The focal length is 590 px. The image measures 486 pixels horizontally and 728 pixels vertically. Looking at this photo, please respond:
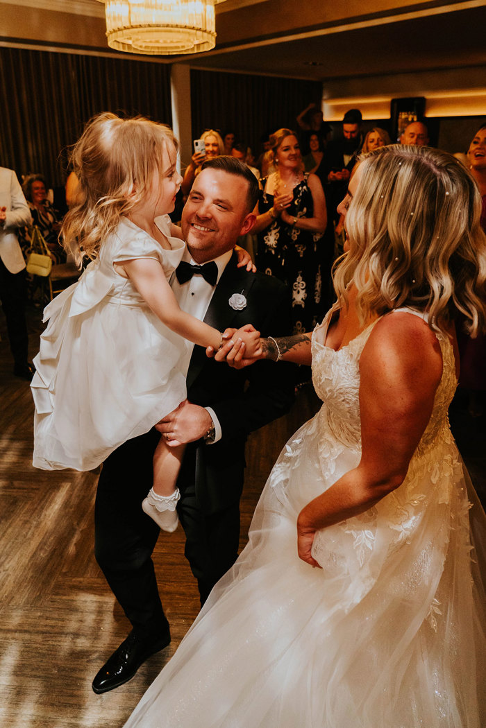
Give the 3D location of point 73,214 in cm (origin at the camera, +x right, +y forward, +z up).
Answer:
(-46, 160, 40)

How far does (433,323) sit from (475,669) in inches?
28.9

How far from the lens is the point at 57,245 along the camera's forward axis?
6.91m

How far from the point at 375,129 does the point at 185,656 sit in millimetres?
4313

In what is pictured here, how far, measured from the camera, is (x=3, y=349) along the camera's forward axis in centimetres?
528

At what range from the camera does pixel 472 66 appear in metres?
10.4

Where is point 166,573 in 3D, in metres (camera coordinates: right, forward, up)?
(-0.31, 2.46, -0.86)

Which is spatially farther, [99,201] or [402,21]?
[402,21]

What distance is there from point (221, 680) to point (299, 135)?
11.6 m

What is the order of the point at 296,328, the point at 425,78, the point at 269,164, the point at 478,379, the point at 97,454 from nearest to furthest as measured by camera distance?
the point at 97,454, the point at 478,379, the point at 296,328, the point at 269,164, the point at 425,78

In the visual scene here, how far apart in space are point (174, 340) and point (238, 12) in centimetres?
694

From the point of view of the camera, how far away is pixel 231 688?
1.26 meters

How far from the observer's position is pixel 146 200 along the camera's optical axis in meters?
1.59

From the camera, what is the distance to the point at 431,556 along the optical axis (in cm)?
127

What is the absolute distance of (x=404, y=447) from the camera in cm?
109

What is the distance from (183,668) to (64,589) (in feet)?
3.84

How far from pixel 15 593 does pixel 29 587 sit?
0.05 m

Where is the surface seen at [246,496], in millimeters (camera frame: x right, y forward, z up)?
(19, 3037, -679)

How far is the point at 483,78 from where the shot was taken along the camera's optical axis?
34.0ft

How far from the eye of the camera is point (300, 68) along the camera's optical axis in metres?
10.7

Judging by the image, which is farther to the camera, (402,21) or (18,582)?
(402,21)

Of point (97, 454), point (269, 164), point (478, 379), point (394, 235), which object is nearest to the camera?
point (394, 235)

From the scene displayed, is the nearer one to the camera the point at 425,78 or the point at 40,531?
the point at 40,531
